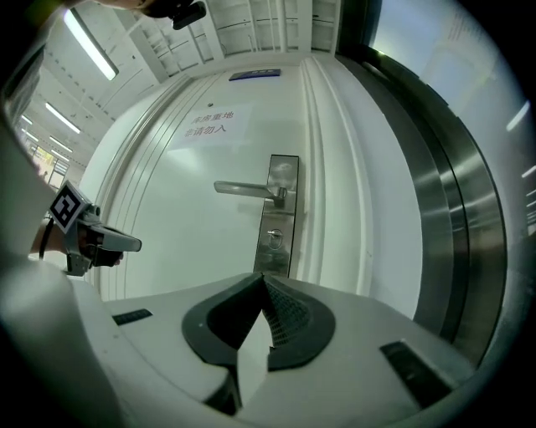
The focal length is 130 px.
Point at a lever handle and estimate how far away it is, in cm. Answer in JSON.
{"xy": [276, 194], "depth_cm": 20.7}
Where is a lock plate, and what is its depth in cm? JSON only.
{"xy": [276, 234], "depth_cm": 24.3}
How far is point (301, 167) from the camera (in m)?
0.29
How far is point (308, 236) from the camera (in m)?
0.22
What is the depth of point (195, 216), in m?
0.28
